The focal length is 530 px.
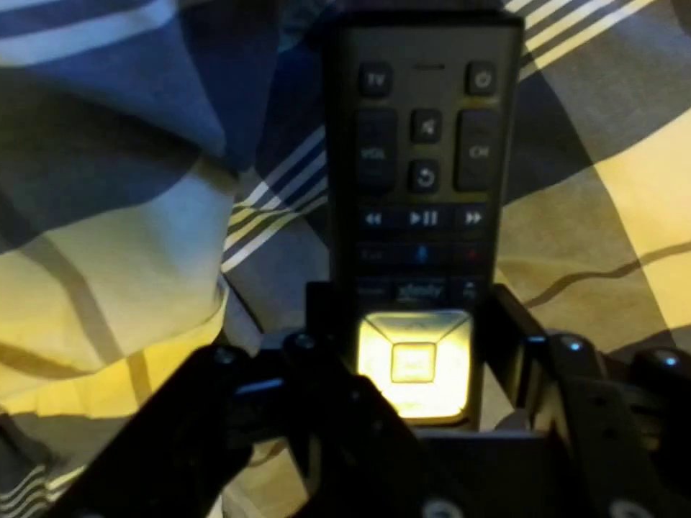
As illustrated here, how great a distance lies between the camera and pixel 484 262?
0.147 meters

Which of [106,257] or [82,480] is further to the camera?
[106,257]

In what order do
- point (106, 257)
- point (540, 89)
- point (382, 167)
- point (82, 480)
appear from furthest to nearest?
point (540, 89), point (106, 257), point (382, 167), point (82, 480)

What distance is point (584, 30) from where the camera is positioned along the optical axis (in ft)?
0.905

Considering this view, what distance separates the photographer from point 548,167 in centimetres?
30.0

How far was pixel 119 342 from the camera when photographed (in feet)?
0.634

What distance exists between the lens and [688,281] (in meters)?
0.319

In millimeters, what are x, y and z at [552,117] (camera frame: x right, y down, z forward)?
(109, -75, 291)

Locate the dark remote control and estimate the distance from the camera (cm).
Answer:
[423,165], 13.6 cm

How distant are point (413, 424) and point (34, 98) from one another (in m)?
0.134

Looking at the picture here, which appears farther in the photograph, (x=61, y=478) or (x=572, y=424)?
(x=61, y=478)

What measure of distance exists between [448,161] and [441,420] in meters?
0.076

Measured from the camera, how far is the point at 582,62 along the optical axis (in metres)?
0.282

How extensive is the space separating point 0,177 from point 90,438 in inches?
7.66

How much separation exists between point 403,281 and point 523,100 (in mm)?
186

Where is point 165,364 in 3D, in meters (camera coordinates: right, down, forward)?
(-0.089, 0.052, 0.255)

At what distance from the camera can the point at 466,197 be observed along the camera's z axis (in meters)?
0.140

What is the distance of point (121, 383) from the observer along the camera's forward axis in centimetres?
25.6
